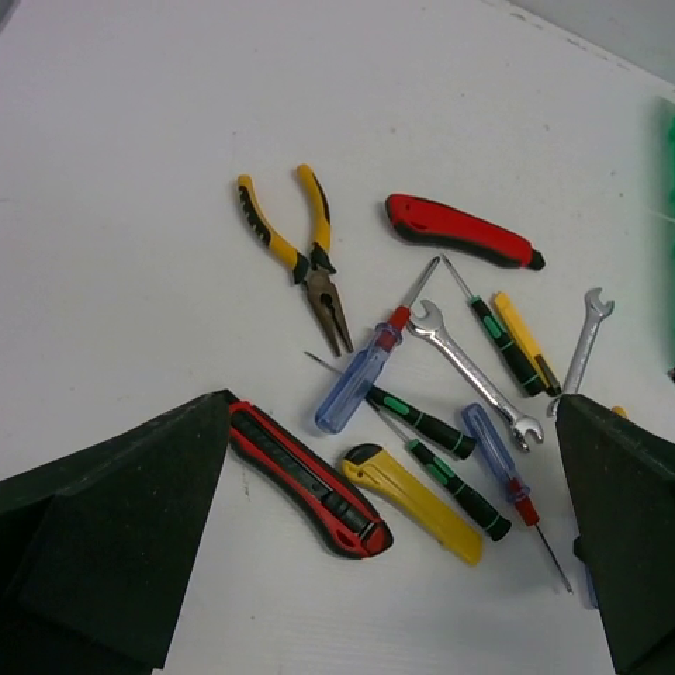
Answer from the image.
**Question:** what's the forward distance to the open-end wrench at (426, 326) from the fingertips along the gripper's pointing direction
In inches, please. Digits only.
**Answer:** 8.4

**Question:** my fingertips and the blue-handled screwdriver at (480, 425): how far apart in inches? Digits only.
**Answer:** 11.5

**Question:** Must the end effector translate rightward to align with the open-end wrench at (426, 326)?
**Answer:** Yes

